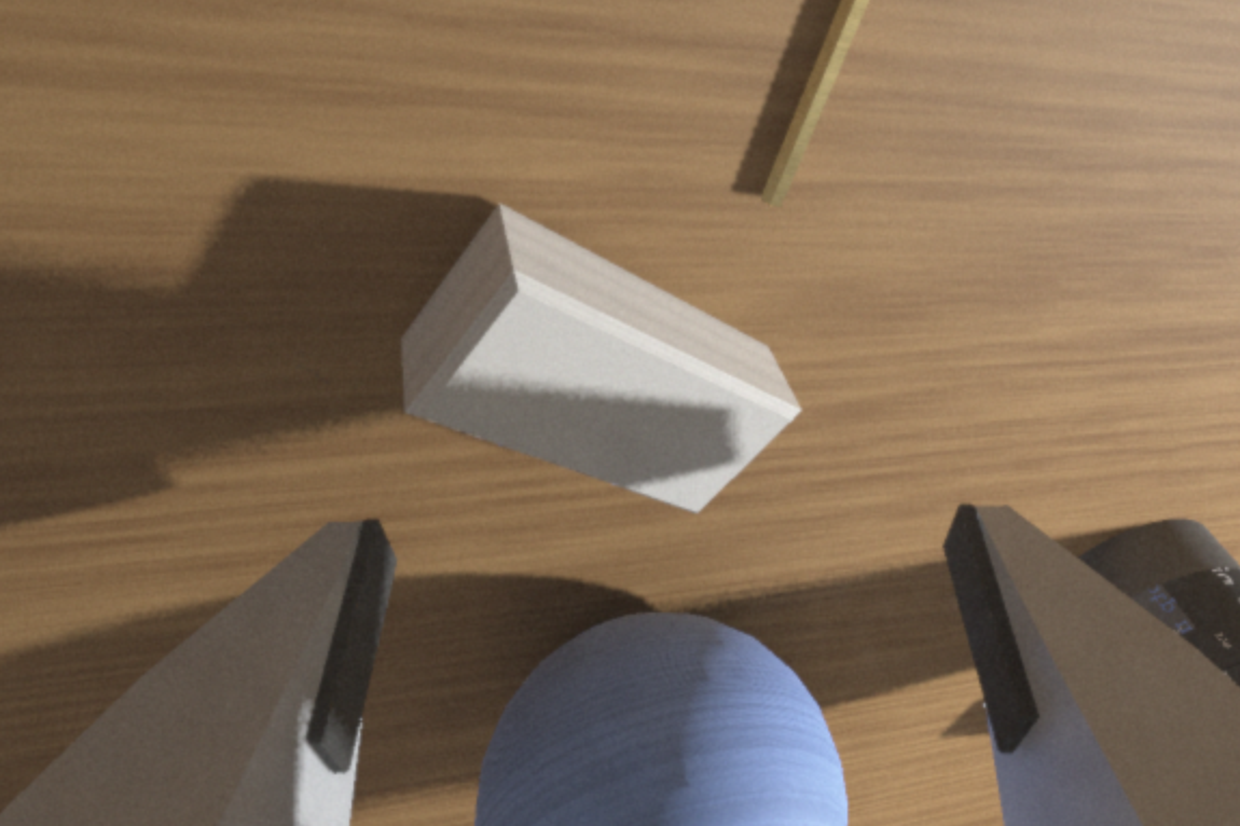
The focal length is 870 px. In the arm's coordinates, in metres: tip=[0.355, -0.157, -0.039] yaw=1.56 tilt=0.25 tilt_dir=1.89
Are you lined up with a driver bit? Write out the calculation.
Driver bit: at (848, 16)
Spot straight below the gripper: (656, 484)
Gap right in the image: about 0.028 m
Gap up in the image: about 0.059 m
Image right, in the arm's axes = (cos(yaw), sin(yaw)) = (cos(1.56), sin(1.56)) = (0.011, 1.000)
Image up, in the arm's axes = (-sin(yaw), cos(yaw)) = (-1.000, 0.011)
Move = gap right * image right + gap up * image up = 0.028 * (0.011, 1.000) + 0.059 * (-1.000, 0.011) = (-0.059, 0.029) m
New position = tip + move = (0.355, -0.157) + (-0.059, 0.029) = (0.296, -0.128) m
Distance to move = sqrt((-0.059)^2 + 0.029^2) = 0.066 m
Lined up (within 0.02 m)? 0.066 >= 0.02, so no
